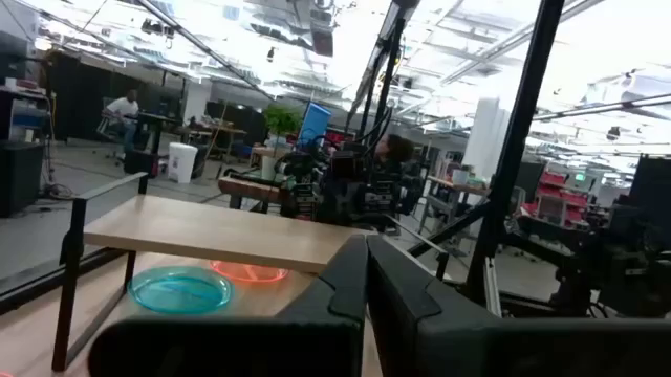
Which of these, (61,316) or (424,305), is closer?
(424,305)

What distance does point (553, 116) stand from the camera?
3983 mm

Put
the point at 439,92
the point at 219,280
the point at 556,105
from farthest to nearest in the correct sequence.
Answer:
the point at 439,92
the point at 556,105
the point at 219,280

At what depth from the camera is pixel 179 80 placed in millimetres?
4870

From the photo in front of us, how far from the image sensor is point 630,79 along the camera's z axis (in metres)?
3.539

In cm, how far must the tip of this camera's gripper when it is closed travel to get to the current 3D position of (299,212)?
54.3

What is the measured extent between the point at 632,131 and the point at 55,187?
6.313 m

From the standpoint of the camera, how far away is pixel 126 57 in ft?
15.432

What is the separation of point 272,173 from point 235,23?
3560 mm

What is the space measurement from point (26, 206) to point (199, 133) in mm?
2332

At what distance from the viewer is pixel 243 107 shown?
496.7 cm

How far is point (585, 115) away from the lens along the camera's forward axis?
3.933 m

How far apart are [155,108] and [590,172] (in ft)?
19.090

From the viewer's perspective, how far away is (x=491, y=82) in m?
4.402

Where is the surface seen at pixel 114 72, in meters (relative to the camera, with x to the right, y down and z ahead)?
(-3.129, -1.663, 4.714)

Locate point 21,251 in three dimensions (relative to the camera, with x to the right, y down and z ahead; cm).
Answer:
(-211.6, 40.7, 224.7)

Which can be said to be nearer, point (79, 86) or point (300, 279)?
point (300, 279)

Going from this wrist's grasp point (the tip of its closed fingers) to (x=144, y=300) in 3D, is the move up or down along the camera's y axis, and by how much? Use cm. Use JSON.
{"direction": "down", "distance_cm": 14.8}

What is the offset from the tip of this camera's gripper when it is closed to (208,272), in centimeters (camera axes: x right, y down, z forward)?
(-26.4, 14.1, 55.3)

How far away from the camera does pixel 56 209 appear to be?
3168 millimetres

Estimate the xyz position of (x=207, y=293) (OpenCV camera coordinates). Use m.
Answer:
(-0.226, 0.178, 0.585)

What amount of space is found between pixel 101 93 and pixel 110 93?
116 millimetres

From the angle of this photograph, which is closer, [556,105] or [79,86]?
[556,105]

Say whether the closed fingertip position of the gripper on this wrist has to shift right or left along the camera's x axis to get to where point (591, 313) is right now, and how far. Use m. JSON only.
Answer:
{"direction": "right", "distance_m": 0.558}

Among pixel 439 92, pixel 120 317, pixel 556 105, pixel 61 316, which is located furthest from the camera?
pixel 439 92

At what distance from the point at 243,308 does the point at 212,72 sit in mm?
4981

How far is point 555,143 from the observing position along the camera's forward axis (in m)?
4.075
